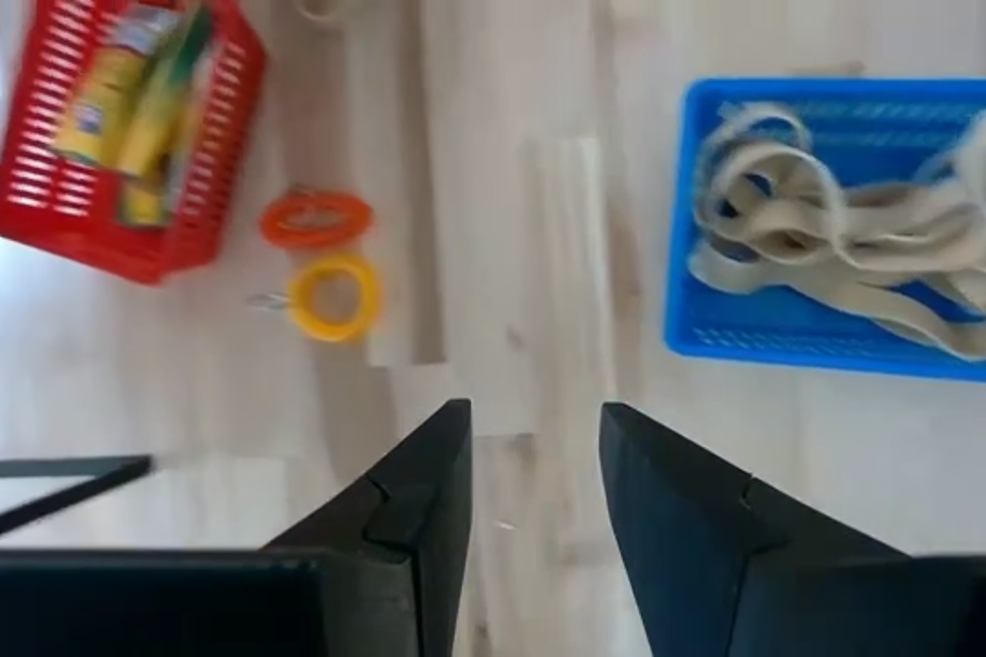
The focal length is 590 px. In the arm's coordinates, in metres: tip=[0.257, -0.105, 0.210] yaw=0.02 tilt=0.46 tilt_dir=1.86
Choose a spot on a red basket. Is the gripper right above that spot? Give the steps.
Red basket: pixel (28, 203)
Where the gripper would land: (550, 407)
Error right in the image ≈ -0.283 m
Error up in the image ≈ 0.112 m
Image right, in the arm's axes = (cos(yaw), sin(yaw)) = (cos(0.02), sin(0.02)) = (1.000, 0.020)
Image up, in the arm's axes = (-sin(yaw), cos(yaw)) = (-0.020, 1.000)
Move = error right * image right + error up * image up = -0.283 * (1.000, 0.020) + 0.112 * (-0.020, 1.000) = (-0.285, 0.106) m
Goal = tip + move = (0.257, -0.105) + (-0.285, 0.106) = (-0.028, 0.001) m
Distance to move = sqrt((-0.285)^2 + 0.106^2) = 0.304 m
Lined up (within 0.02 m)? 0.304 >= 0.02, so no
